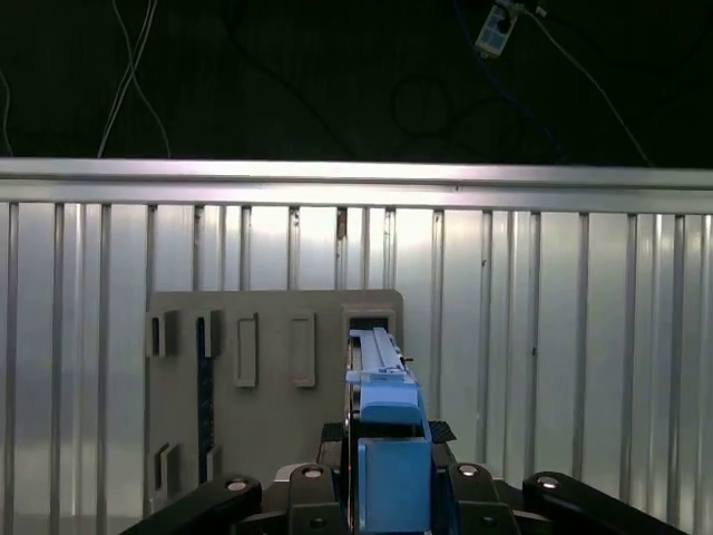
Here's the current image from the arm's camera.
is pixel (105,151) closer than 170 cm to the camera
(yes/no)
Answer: yes
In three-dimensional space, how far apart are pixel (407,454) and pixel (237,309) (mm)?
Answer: 263
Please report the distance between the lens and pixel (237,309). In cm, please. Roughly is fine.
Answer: 36
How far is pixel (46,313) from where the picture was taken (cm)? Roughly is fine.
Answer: 37
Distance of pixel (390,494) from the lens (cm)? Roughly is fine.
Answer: 12
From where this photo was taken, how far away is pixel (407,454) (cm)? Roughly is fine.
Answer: 12
